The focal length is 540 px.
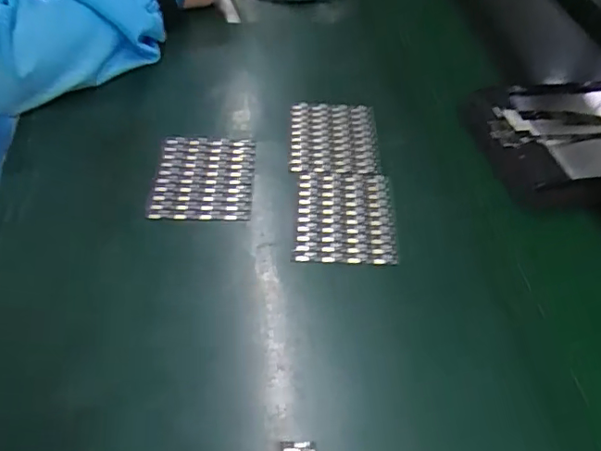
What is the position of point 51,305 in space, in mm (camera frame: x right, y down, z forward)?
(-177, 57, 401)

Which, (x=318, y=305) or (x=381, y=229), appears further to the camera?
(x=381, y=229)

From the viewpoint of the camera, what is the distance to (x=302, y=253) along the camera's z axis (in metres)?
0.426

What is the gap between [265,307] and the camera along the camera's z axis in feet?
1.276

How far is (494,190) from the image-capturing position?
474 millimetres

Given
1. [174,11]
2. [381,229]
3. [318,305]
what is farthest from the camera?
[174,11]

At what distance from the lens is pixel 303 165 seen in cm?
50.0

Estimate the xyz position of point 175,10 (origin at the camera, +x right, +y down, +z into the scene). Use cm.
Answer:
(-15.4, -26.6, 68.0)

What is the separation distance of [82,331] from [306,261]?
0.165m

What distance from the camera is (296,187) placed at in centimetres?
47.9

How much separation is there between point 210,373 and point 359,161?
246 mm

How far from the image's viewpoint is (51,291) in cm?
40.9

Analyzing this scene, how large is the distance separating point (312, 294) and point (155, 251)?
0.420 ft

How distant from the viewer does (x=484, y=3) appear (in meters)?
1.126

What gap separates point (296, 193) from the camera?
0.474m

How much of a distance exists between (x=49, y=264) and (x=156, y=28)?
0.304m

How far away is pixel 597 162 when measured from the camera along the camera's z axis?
50.6 cm

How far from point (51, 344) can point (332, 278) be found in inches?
7.83

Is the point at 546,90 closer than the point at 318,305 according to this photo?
No

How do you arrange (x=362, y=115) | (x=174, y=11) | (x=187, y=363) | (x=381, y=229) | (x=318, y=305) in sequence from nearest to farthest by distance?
(x=187, y=363) < (x=318, y=305) < (x=381, y=229) < (x=362, y=115) < (x=174, y=11)

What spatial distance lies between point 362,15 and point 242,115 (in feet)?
1.349

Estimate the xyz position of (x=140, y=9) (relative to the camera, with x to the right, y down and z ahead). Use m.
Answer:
(-0.174, -0.236, 0.603)

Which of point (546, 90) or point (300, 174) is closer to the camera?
point (300, 174)
